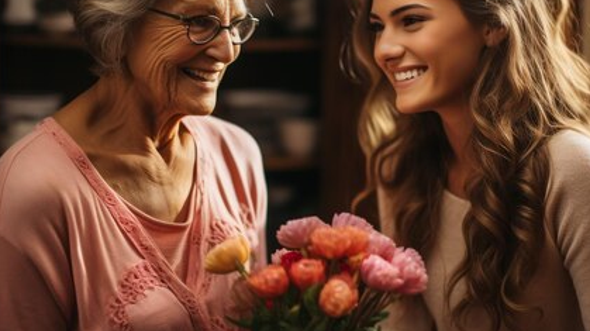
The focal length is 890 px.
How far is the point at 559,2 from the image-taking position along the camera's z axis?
166cm

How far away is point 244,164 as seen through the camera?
5.62 ft

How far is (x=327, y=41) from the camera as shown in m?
2.84

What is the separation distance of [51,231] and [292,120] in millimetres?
1587

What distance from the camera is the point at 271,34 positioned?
291 centimetres

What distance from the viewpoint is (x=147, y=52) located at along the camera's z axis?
143 centimetres

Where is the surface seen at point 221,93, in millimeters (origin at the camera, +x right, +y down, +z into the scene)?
(-242, -238, 2945)

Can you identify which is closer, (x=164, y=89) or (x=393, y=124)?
(x=164, y=89)

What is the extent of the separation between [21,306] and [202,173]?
399mm

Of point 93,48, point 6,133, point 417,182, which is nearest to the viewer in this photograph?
point 93,48

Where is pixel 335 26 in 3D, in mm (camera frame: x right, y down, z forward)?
(128, -438, 2781)

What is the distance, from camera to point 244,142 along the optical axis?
5.74 feet

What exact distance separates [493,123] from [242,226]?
0.49m

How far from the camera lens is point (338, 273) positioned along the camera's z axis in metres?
1.14

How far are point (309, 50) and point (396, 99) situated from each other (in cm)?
125

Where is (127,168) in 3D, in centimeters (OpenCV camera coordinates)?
(-28, 0, 148)

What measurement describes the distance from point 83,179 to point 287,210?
161 centimetres

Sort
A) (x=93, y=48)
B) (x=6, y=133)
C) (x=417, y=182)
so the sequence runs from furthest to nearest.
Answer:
1. (x=6, y=133)
2. (x=417, y=182)
3. (x=93, y=48)

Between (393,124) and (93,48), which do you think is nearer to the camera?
(93,48)

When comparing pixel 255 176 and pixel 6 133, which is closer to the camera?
pixel 255 176

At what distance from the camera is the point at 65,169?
1.40 m

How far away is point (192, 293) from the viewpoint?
1.46 m

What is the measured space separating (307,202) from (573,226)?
1.69 meters
